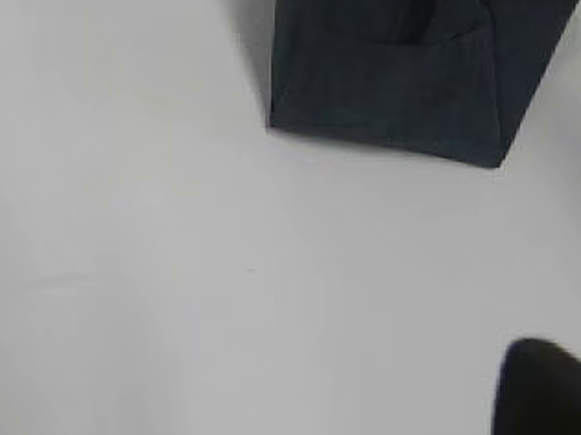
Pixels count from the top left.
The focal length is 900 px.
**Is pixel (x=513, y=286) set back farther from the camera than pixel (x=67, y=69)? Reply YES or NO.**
NO

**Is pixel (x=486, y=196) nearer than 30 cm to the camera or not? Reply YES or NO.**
NO

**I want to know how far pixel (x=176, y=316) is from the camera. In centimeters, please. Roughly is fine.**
40 cm

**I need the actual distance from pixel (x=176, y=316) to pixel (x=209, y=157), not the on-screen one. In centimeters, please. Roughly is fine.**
9 cm

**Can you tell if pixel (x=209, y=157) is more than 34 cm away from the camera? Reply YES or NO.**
YES

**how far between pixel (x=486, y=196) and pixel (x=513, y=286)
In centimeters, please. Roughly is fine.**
5 cm

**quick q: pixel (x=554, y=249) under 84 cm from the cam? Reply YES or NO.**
YES

